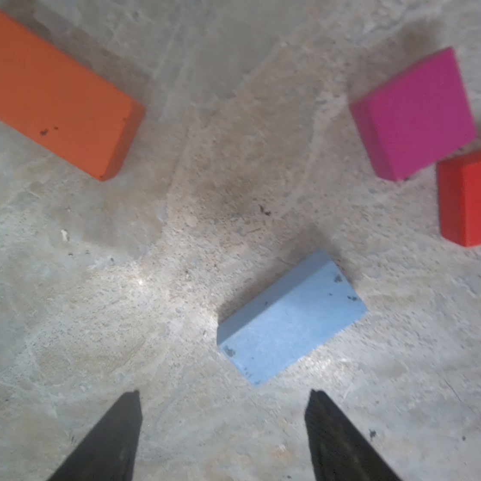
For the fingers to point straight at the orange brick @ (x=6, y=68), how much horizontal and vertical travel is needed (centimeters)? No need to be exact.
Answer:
left 7 centimeters / up 9 centimeters
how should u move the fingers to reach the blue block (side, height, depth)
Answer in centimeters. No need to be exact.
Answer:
right 4 centimeters / up 1 centimeter / forward 3 centimeters
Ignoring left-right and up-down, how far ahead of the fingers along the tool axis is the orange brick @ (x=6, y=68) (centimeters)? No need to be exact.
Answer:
5 centimeters
